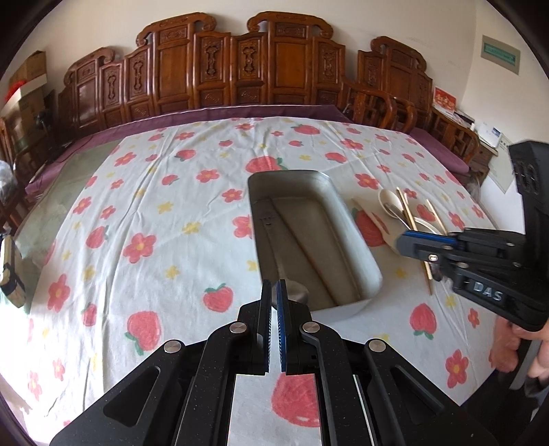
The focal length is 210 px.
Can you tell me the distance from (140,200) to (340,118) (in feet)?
3.408

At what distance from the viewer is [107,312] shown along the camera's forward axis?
19.3cm

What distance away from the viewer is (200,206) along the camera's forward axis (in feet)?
1.052

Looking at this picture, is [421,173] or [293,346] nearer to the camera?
[293,346]

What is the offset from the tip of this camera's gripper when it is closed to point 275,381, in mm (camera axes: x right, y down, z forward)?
(2, 110, 40)

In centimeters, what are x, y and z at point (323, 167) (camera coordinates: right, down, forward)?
(10.3, -13.7, 41.6)

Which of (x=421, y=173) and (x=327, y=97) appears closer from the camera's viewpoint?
(x=421, y=173)

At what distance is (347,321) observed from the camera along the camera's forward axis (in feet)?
0.702

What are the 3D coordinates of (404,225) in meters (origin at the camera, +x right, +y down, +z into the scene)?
(0.229, -0.014, 0.319)

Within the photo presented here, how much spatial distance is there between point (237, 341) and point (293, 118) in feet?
2.242

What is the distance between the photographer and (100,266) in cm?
23.3

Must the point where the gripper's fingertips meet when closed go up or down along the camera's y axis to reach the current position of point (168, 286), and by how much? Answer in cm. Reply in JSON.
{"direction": "down", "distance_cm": 3.0}

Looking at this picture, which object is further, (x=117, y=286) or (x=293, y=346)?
(x=117, y=286)

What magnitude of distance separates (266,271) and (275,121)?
1.667ft

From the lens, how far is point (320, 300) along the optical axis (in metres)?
0.232

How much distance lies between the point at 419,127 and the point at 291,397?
1821mm

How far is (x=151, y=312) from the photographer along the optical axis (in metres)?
0.204

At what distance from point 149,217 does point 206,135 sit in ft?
1.024

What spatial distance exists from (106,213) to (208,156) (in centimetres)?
24.7

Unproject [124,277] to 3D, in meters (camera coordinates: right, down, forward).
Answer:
(-0.201, 0.059, 0.228)

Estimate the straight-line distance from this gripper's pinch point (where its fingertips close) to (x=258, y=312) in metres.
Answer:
0.038

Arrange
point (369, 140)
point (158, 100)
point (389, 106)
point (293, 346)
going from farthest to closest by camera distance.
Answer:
point (158, 100), point (389, 106), point (369, 140), point (293, 346)

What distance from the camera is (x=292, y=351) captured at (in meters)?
0.070

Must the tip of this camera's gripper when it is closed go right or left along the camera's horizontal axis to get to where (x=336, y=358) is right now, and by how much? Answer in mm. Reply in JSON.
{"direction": "right", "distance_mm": 22}

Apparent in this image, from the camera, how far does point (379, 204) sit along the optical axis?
35.1cm

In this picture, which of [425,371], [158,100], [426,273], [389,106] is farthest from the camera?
[158,100]

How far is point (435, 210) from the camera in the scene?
1.184ft
